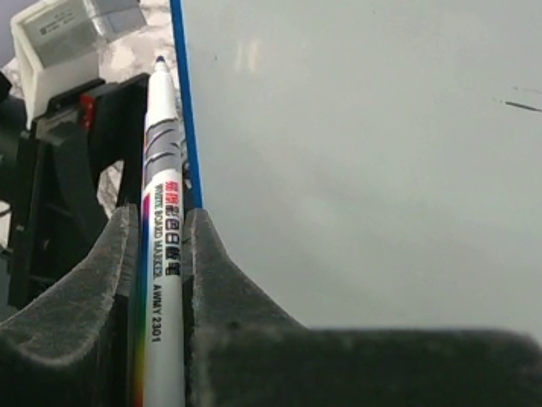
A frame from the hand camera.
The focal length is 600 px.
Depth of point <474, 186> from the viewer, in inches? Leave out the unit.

9

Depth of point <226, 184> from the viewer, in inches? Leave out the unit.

11

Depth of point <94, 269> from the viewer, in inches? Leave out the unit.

4

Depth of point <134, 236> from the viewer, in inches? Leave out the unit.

5

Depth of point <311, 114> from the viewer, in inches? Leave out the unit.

10

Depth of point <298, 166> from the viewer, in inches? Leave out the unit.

10

